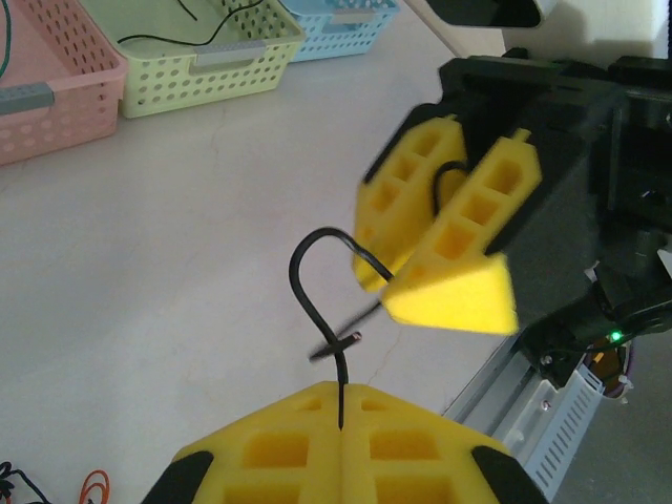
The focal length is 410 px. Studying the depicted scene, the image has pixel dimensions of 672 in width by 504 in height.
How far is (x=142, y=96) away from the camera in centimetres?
38.3

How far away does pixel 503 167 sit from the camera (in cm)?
12.0

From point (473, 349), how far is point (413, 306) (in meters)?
0.354

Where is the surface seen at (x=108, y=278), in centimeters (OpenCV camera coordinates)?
(-18.1, 2.2, 32.6)

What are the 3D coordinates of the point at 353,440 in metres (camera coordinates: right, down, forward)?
(0.003, 0.031, 0.066)

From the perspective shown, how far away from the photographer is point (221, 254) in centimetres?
37.6

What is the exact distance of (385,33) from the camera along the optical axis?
27.57 inches

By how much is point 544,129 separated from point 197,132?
1.273 feet

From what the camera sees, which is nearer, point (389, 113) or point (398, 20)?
point (389, 113)

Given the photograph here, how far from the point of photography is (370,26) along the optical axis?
57.4cm

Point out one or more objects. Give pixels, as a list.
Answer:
- short black cable (295,271)

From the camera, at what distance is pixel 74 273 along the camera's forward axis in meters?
0.317

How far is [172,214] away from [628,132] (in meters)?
0.347

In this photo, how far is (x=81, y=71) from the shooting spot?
1.254ft

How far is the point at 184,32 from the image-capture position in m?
0.493

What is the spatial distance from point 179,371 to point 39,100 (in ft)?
0.722

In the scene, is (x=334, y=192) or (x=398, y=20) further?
(x=398, y=20)

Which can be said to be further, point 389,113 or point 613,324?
point 389,113
